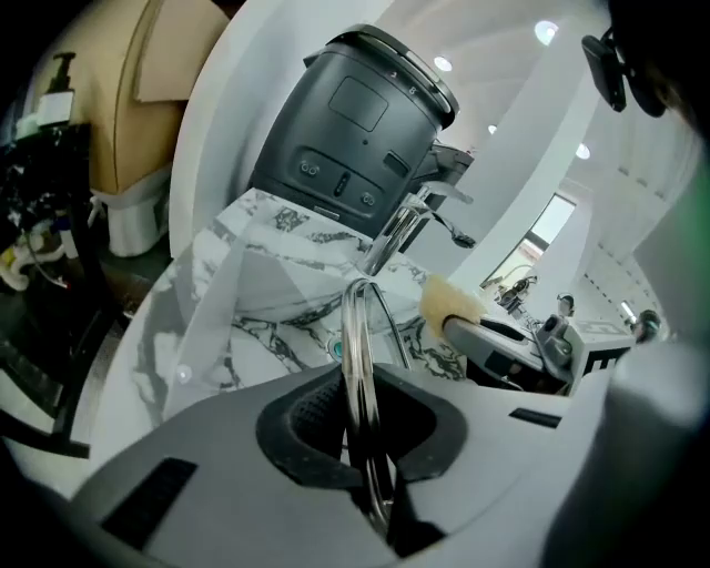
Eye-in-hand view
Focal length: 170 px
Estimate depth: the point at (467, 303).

The camera is 15.1 centimeters from the point at (467, 303).

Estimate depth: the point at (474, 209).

The camera is 46.9 centimeters from the point at (474, 209).

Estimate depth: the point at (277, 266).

The camera is 20.7 centimeters from the point at (277, 266).

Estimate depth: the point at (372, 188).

The camera is 57.1 centimeters from the point at (372, 188).

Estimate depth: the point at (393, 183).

The camera is 58.5 centimeters from the point at (393, 183).

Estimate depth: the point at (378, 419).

The camera is 8.0 centimeters from the point at (378, 419).

